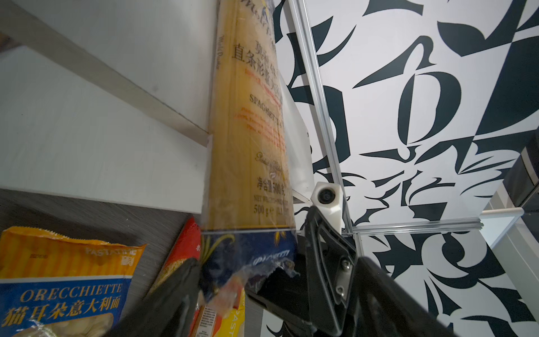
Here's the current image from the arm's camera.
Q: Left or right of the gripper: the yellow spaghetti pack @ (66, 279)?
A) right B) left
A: B
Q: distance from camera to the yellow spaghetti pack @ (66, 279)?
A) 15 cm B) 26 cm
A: B
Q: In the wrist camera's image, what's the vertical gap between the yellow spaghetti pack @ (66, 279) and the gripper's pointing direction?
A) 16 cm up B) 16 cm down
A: B
